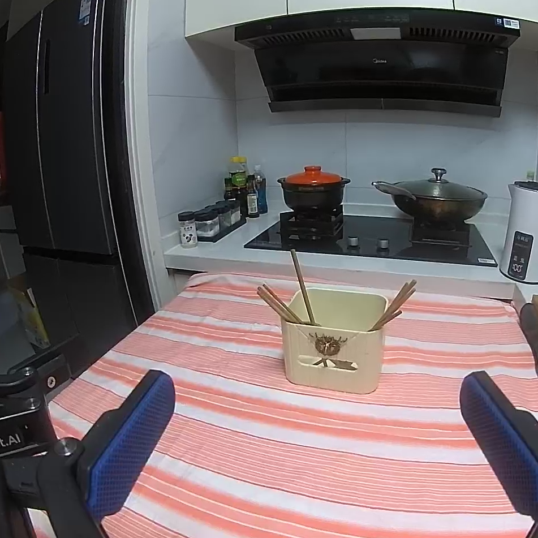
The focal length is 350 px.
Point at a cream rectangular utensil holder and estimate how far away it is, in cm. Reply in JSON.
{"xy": [339, 356], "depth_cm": 52.0}
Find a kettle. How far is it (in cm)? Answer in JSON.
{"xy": [530, 249], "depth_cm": 72.6}
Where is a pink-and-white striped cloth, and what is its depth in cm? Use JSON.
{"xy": [279, 496], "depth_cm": 36.2}
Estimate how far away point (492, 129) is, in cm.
113.9
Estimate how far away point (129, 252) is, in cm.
98.4
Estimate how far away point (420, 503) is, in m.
0.341
